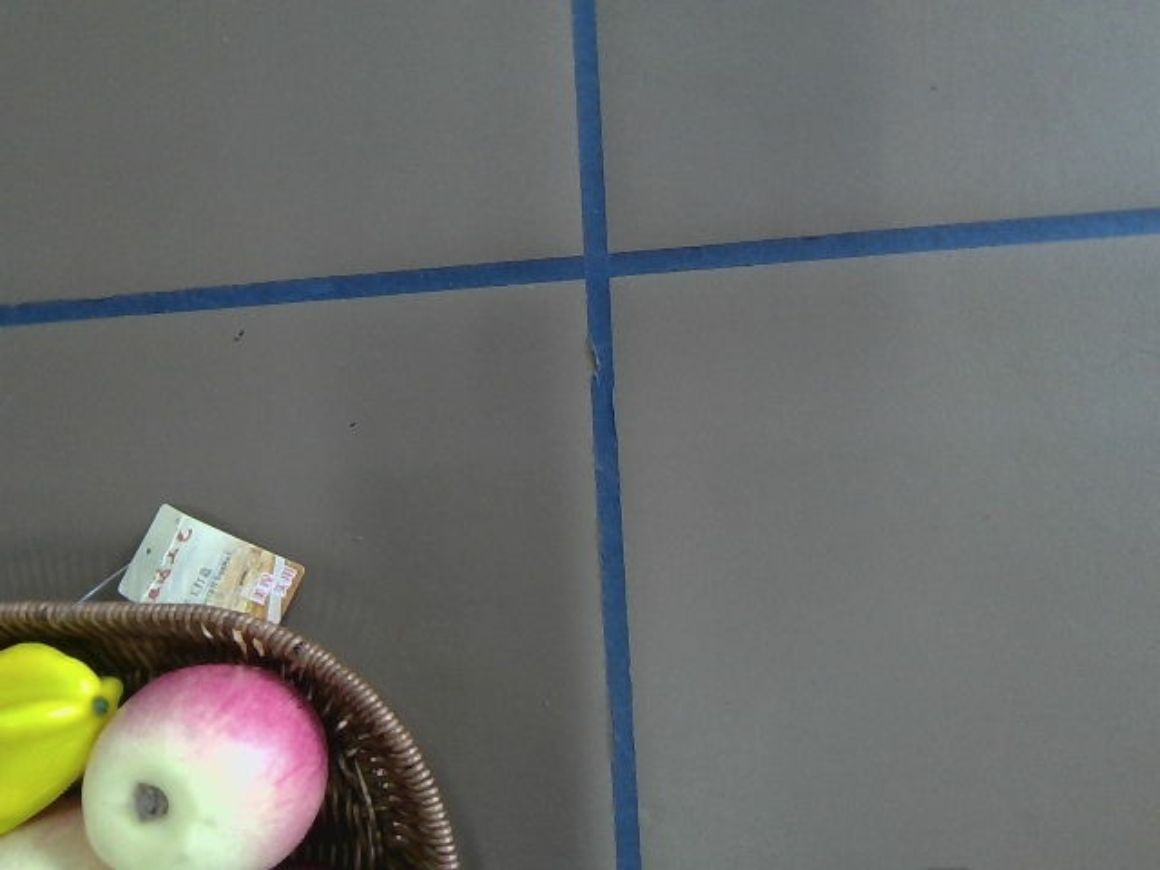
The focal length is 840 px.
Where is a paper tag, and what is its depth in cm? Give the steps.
Location: (209, 564)
Edges: (137, 548), (283, 613)
Apparent size = √((283 - 137)² + (613 - 548)²) = 160 px
Physical size ≈ 7.2 cm
Distance from the camera = focal length × physical size / apparent size = 840 × 7.2 / 160 = 37.8 cm
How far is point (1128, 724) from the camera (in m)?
0.33
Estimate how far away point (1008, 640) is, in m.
0.33
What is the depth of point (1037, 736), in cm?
33.2
